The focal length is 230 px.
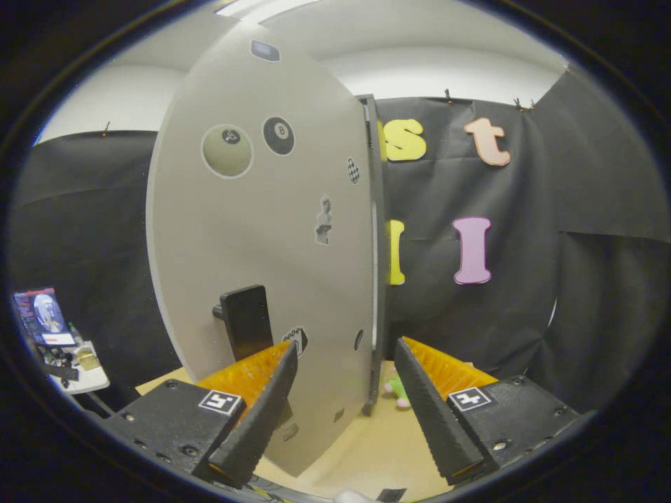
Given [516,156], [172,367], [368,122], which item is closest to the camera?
[368,122]

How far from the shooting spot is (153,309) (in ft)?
3.23

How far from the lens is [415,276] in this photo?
3.227 ft

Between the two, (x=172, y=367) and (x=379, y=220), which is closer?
(x=379, y=220)

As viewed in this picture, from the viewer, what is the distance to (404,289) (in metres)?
1.01

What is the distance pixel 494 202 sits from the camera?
2.627 ft

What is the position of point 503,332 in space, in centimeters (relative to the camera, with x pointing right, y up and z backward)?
(81.9, -43.9, -82.5)

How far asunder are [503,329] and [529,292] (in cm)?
24.2

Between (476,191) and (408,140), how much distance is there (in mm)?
418

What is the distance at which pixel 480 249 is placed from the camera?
2.790ft

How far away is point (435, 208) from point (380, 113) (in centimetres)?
63.9

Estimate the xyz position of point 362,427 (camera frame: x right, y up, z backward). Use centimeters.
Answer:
(7.9, -59.4, -47.8)

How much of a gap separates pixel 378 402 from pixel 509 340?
2.474 feet

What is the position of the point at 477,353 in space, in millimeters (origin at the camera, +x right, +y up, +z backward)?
(725, -588, -888)

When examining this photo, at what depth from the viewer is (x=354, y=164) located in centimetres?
36.1

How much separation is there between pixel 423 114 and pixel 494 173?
47.5 cm

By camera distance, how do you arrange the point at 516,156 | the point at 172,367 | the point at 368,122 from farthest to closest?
the point at 172,367 > the point at 516,156 > the point at 368,122

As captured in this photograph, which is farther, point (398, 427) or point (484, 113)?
point (484, 113)

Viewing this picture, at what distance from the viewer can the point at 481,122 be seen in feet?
2.48

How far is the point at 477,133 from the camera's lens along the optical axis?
779 mm

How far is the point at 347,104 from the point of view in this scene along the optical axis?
333mm

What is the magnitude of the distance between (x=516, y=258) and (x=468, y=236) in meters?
0.27

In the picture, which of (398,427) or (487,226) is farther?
(487,226)
